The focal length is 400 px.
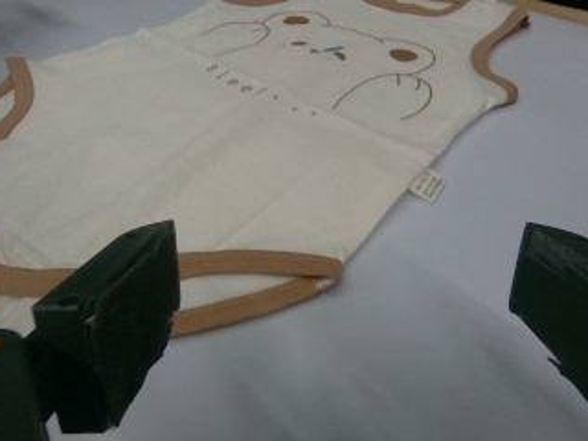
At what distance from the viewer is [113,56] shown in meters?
0.312

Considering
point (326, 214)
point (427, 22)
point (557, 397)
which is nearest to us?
point (557, 397)

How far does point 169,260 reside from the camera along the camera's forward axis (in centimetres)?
8.8

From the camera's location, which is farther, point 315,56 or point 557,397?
point 315,56

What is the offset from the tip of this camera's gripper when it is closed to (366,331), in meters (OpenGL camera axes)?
(0.015, -0.035, -0.034)

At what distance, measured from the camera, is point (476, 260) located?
0.545ft

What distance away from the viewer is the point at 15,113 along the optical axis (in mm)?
260

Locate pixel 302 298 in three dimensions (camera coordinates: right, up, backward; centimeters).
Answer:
(0.3, -3.0, -15.6)

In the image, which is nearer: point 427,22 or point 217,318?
point 217,318

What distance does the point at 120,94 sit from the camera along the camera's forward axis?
0.888 ft

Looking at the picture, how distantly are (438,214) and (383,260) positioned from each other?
1.55 inches

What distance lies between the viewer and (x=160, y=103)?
0.853ft

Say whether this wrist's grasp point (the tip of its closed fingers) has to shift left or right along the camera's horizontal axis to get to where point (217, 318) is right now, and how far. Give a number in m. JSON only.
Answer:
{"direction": "left", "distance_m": 0.041}

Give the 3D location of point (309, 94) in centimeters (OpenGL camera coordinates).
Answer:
(1.0, 8.2, -26.1)

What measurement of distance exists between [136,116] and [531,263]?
0.772 ft

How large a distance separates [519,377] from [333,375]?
0.206 feet

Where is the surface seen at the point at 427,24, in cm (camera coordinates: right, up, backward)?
(11.4, 16.7, -33.6)

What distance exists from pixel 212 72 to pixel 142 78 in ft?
0.161

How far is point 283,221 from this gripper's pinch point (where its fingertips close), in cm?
7.4

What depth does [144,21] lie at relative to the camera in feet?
1.200

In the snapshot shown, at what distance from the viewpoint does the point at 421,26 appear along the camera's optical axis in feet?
1.091

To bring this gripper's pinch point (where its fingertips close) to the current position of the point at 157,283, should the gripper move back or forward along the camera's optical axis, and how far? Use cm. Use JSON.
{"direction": "back", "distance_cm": 3.0}

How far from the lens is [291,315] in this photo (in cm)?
15.2

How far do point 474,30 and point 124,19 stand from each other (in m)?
0.311

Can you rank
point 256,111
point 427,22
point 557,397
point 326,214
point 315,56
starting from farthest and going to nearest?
point 427,22 > point 315,56 > point 256,111 > point 326,214 > point 557,397

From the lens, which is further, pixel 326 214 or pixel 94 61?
pixel 94 61

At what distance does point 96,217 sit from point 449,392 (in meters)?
0.168
